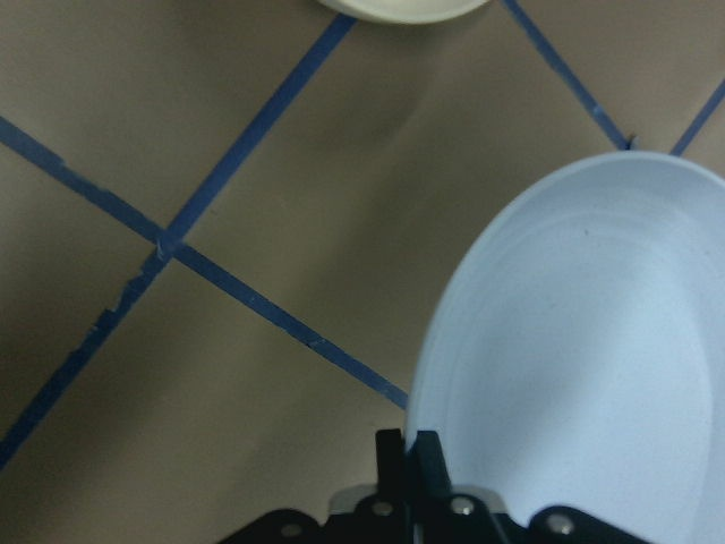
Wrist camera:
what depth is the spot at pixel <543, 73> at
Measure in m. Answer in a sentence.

Relative to the camera, the spot at pixel <543, 73> sits at a depth of 0.339 m.

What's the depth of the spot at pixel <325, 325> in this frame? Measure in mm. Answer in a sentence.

The z-distance from the camera to the spot at pixel <325, 325> is 320 mm.

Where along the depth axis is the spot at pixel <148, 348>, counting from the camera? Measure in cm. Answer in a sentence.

The spot at pixel <148, 348> lies at roughly 28.6 cm from the camera.

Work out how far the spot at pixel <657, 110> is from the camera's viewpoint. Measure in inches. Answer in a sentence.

Looking through the camera, the spot at pixel <657, 110> is about 14.9 in away.

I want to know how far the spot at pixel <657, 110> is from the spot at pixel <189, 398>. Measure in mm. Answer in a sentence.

Measured in 3D, the distance from the spot at pixel <657, 110> to the spot at pixel <189, 398> is 372 mm.

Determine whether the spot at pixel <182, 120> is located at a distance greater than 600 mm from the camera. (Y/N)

N

